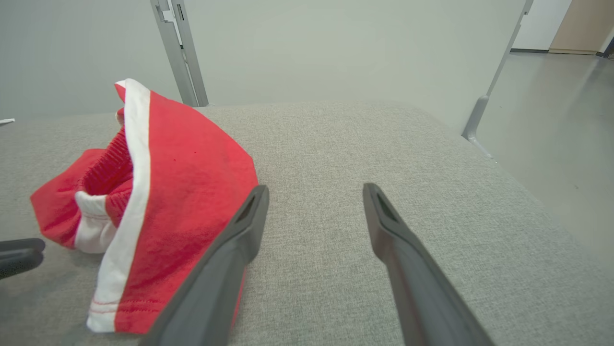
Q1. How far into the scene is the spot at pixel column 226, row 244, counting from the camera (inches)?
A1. 3.0 inches

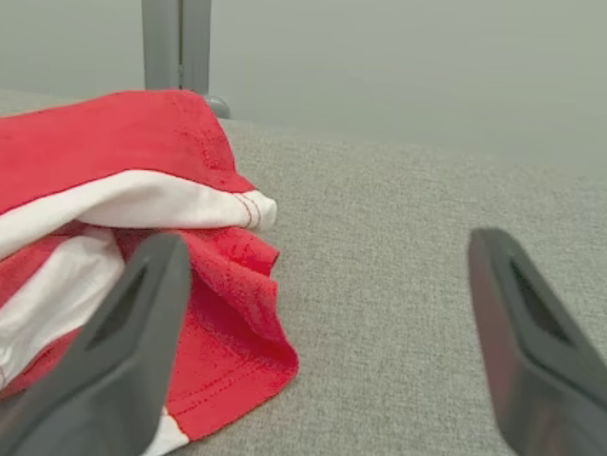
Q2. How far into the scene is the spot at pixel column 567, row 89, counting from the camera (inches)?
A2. 29.4 inches

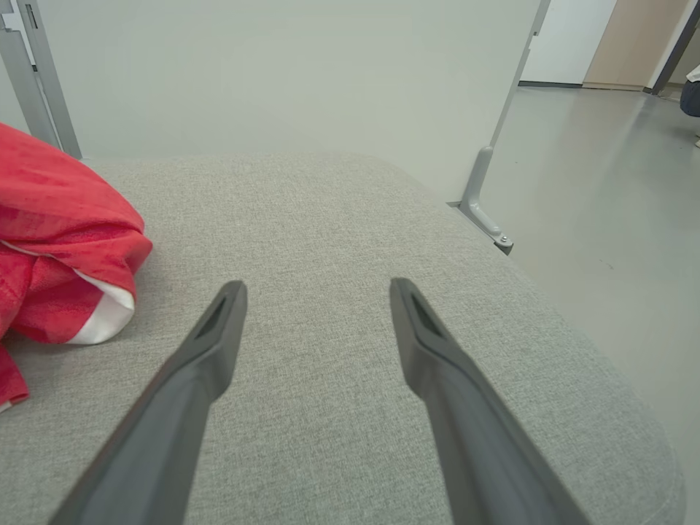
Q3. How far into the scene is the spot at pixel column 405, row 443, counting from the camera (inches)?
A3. 7.7 inches

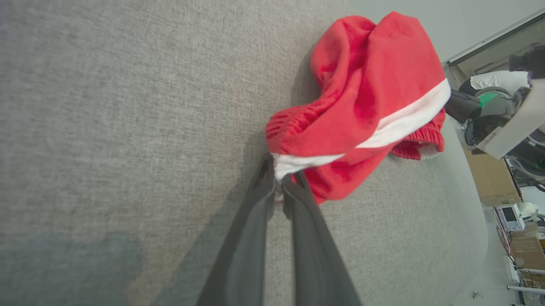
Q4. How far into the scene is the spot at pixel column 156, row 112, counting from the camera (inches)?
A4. 3.6 inches

